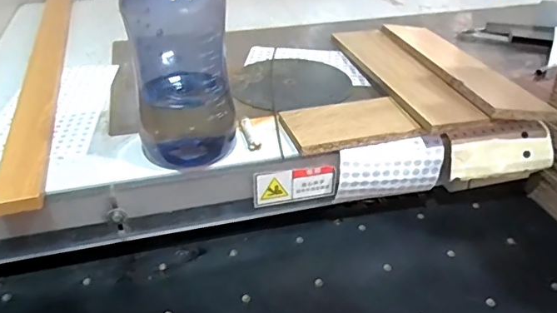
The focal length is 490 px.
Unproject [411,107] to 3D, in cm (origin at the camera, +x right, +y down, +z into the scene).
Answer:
(16.7, -6.1, 61.1)

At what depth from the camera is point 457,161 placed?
601mm

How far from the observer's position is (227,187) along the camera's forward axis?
1.829ft

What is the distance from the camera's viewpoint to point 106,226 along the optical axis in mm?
538

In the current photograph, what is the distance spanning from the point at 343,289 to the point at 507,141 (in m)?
0.281

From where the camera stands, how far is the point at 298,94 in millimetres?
692

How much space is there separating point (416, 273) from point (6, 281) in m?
0.464

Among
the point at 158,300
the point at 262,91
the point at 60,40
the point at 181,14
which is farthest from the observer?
the point at 60,40

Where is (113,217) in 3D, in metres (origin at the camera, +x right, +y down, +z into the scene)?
(-0.181, 0.067, 0.535)

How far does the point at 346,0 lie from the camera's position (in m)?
1.034

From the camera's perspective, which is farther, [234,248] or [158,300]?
[234,248]

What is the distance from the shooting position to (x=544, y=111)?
593 mm

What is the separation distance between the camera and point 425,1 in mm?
1039

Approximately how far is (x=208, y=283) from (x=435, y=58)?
1.521ft

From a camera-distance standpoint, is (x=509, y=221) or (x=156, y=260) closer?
(x=156, y=260)

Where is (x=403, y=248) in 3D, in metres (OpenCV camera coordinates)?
(0.151, 0.111, 0.587)

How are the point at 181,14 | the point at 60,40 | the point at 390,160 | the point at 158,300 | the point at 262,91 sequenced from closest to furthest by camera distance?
the point at 181,14 < the point at 158,300 < the point at 390,160 < the point at 262,91 < the point at 60,40

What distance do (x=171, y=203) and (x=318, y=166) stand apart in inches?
6.83

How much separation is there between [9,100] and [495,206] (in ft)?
2.214

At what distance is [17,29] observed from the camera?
897 mm

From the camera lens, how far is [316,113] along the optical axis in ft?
2.022

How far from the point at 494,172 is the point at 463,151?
5.1 cm

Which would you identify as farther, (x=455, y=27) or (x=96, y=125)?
(x=455, y=27)
